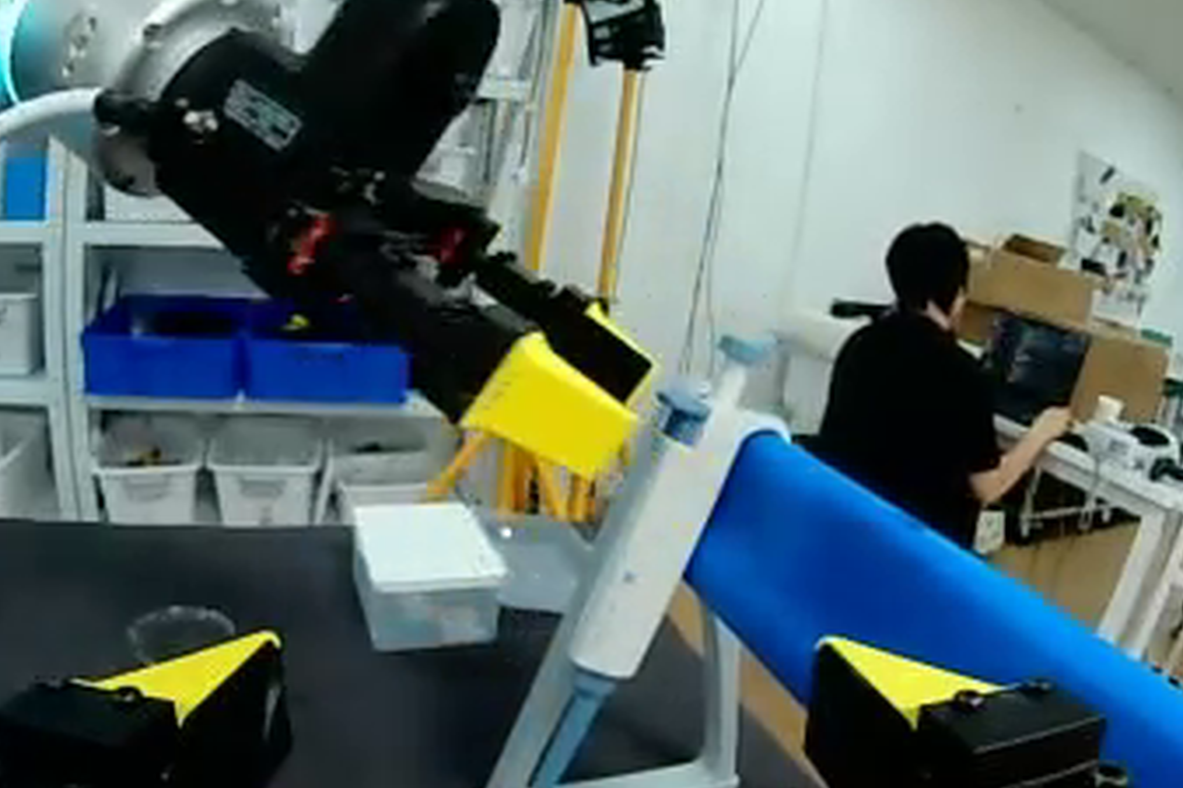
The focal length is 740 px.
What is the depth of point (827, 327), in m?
2.295
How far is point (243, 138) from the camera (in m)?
0.208
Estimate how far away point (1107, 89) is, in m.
3.194
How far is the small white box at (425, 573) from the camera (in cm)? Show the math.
Physical size ≈ 11.6 cm
Edge pixels: (354, 579), (505, 568)
Apparent size = √((505 − 354)² + (579 − 568)²) = 151 px
Depth = focal length × physical size / apparent size = 740 × 11.6 / 151 = 56.8 cm
